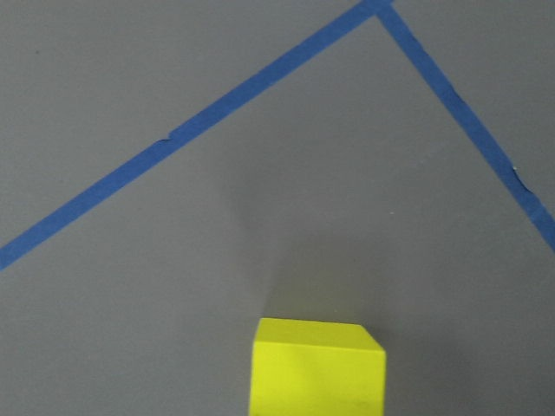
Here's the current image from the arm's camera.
The camera sees the spot at pixel (x=303, y=170) at a depth of twenty-one centimetres.
The distance from the camera to the spot at pixel (x=330, y=66) is twenty-one centimetres.
Along the camera's viewing axis, the spot at pixel (x=251, y=323) is twenty centimetres out.
The camera sees the spot at pixel (x=331, y=83) at a depth of twenty-one centimetres.
From the lens, the spot at pixel (x=480, y=48) is about twenty-one centimetres away.
Going straight from the spot at pixel (x=487, y=360) to the spot at pixel (x=251, y=323) covers twelve centimetres.
The spot at pixel (x=228, y=39) is at a depth of twenty-one centimetres.
A straight line from the spot at pixel (x=228, y=39) to the spot at pixel (x=480, y=48) would be thirteen centimetres long.
